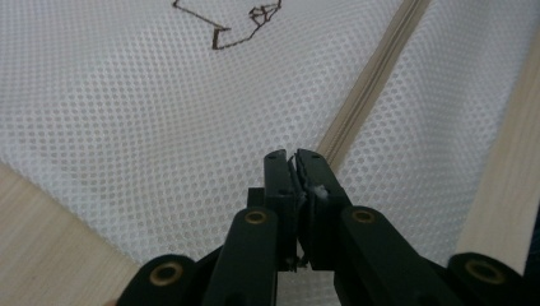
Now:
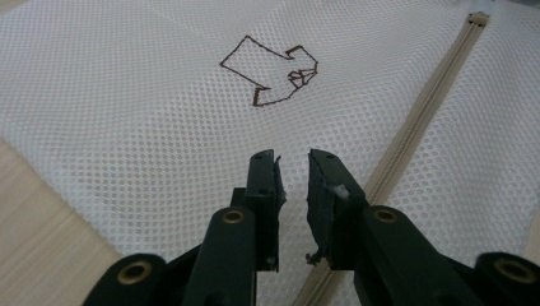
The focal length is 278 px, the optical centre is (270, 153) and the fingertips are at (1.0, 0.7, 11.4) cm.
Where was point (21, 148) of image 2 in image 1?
out of view
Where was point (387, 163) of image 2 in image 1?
[349, 108]
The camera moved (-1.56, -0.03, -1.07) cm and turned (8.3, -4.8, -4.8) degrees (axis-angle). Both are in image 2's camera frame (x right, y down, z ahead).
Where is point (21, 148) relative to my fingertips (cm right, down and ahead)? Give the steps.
Same point in image 1: out of view, so can't triangulate
Estimated depth: about 17.1 cm
Right of the camera: about -15.5 cm
Down from the camera: about -0.3 cm
From the fingertips = (right, down, depth) - fingertips = (-15.5, -0.3, 17.1) - (1.0, 0.7, 11.4) = (-16.5, -1.0, 5.7) cm
Would the fingertips close on that exact spot? no
